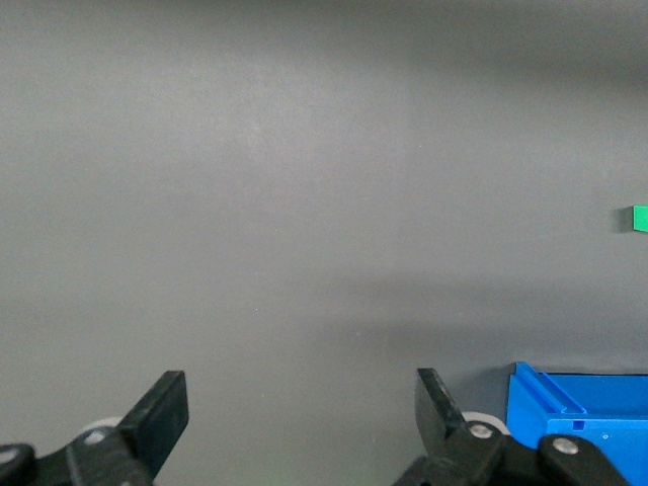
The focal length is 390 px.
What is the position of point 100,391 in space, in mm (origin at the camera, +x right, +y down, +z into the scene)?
(-373, 238, 641)

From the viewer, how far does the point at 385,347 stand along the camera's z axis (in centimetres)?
60.9

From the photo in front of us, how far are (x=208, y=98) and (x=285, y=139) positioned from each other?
121 mm

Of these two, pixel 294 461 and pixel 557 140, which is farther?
pixel 294 461

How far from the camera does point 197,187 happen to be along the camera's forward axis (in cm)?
57.3

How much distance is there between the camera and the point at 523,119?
539 millimetres

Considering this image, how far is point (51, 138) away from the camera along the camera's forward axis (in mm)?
567

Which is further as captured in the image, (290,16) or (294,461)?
(294,461)

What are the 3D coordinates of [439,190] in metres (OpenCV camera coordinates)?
(0.161, -0.081, 0.561)

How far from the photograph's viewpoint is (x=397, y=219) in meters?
0.571

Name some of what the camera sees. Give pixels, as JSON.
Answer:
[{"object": "green cube", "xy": [640, 218]}]

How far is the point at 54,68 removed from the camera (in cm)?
54.8

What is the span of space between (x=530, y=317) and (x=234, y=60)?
57.0cm

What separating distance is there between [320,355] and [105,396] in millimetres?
364

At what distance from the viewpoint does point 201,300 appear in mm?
606

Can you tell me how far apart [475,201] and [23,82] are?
2.184 ft

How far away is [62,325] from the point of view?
2.040ft

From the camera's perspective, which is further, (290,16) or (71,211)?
(71,211)
